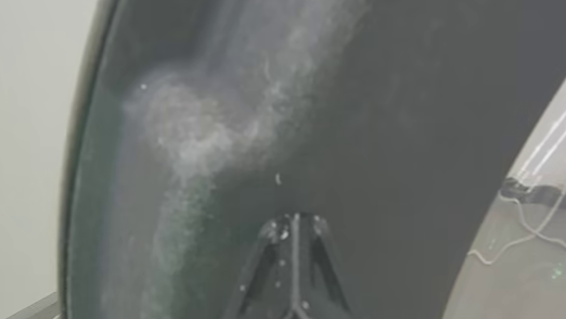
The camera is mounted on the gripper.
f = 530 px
Comparing point (12,256) and point (11,67), the smaller distance from the camera belongs to point (11,67).
Point (30,177) lies at roughly 80.5 centimeters from the camera.
From where the picture was taken, point (8,198) is about 79.9 centimeters away.
From the lens, point (30,211) is about 82.5 centimeters away.
The vector from point (12,256) to point (11,67) has a length of 30.1 centimeters.
A string stretched from point (30,211) to point (30,177) would measure 5.7 centimeters.
